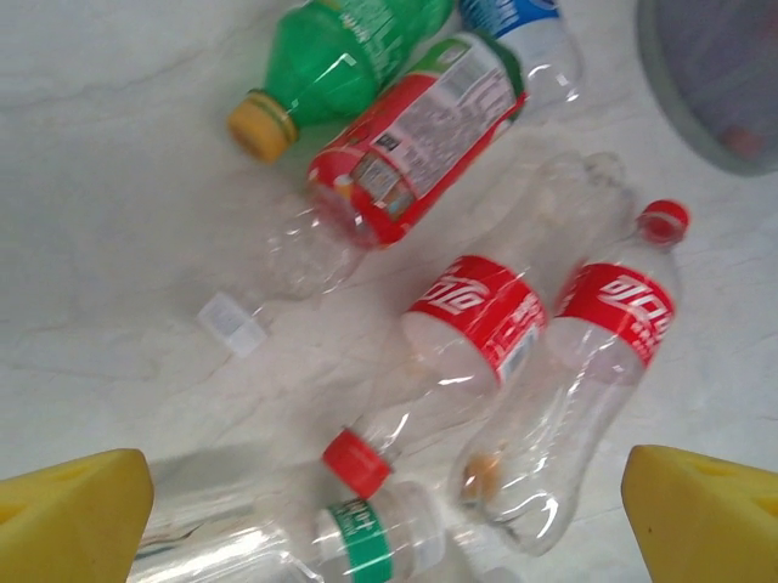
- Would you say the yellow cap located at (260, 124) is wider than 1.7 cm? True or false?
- true
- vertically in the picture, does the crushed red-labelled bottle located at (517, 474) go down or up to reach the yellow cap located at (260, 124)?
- up
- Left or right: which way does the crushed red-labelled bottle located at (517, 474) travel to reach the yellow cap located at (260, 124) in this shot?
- left
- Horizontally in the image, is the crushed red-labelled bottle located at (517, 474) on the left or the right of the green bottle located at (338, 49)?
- right
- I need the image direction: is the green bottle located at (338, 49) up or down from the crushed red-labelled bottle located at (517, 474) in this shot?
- up
